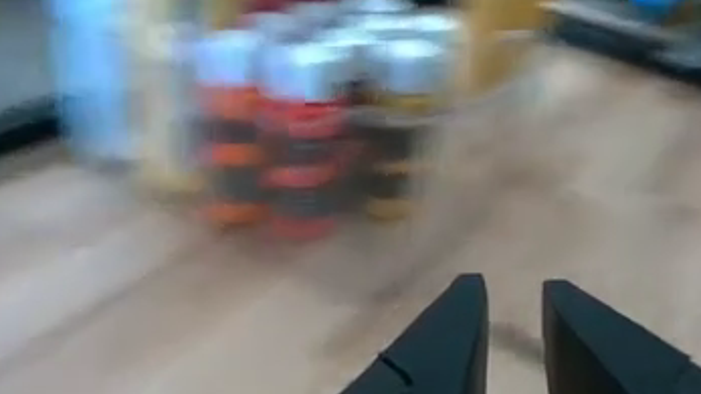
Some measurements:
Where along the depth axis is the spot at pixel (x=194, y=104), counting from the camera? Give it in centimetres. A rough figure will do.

Approx. 34 centimetres

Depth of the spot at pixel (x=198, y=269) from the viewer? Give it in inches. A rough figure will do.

Approx. 12 inches

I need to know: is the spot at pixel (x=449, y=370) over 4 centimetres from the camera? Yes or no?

Yes

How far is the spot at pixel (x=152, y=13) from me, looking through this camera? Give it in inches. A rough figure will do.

Approx. 13 inches

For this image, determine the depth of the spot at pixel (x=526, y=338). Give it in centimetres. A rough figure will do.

Approx. 28 centimetres

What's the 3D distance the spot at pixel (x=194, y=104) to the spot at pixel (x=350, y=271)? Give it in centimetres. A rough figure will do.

Approx. 11 centimetres

